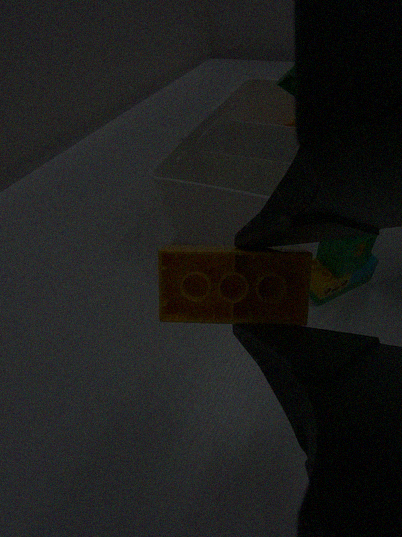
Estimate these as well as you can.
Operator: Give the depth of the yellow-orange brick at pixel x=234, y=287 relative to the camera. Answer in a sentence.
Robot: The distance from the camera to the yellow-orange brick at pixel x=234, y=287 is 14 cm.
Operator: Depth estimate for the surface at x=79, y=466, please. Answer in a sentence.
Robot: The camera is separated from the surface at x=79, y=466 by 23 cm.
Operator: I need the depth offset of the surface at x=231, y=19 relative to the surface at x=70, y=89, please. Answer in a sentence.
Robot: From the viewpoint, the surface at x=231, y=19 is farther than the surface at x=70, y=89 by approximately 27 cm.
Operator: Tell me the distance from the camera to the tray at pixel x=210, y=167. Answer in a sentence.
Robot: The scene depth at the tray at pixel x=210, y=167 is 40 cm.
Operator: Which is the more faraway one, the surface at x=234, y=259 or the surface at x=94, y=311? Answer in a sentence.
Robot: Of the two, the surface at x=234, y=259 and the surface at x=94, y=311, the farther is the surface at x=94, y=311.
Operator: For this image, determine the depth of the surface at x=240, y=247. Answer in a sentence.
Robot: From where the picture was taken, the surface at x=240, y=247 is about 14 cm away.
